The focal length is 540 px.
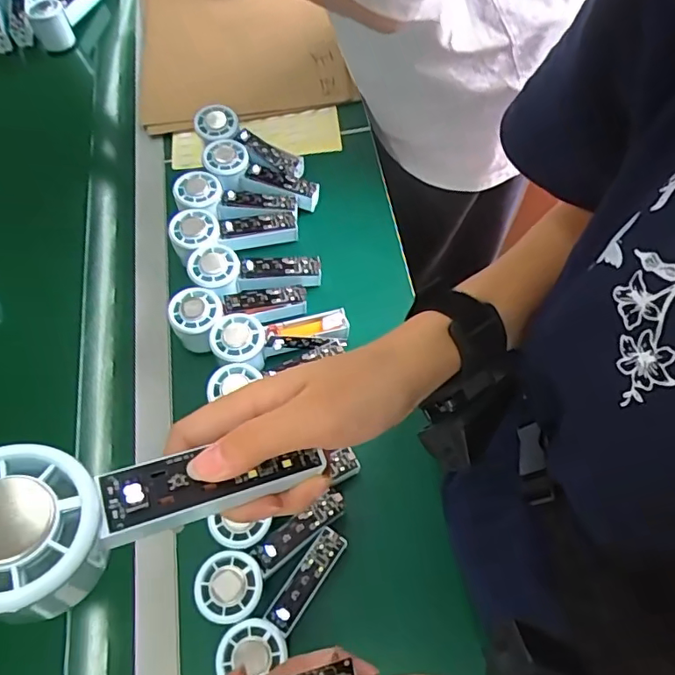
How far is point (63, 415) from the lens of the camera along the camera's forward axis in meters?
1.355

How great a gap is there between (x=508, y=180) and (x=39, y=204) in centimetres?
88.2

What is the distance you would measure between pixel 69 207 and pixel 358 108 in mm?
669

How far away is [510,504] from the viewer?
0.338 meters

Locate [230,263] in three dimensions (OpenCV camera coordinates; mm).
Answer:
(-120, -82, 601)

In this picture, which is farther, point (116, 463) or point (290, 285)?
point (290, 285)

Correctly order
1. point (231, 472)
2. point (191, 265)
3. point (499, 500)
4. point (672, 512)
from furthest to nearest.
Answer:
point (191, 265) > point (499, 500) > point (231, 472) > point (672, 512)

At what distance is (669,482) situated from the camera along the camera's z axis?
188 mm

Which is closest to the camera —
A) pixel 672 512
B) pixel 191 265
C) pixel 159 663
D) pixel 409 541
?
pixel 672 512

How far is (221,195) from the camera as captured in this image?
649 mm

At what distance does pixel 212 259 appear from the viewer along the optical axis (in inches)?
23.56

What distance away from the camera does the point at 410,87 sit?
63.1 cm

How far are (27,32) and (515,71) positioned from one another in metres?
0.719

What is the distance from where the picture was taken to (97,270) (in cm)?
67.9

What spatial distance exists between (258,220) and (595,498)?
1.656ft

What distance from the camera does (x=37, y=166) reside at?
99.7 cm

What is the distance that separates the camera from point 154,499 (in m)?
0.220

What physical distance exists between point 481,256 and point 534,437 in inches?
21.79

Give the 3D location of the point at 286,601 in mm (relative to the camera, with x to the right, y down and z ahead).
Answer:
(-45, 231, 472)

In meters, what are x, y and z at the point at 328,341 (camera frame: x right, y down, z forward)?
(-0.010, 0.004, 0.581)

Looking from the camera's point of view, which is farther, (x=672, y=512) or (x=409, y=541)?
(x=409, y=541)

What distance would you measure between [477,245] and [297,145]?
0.306 m
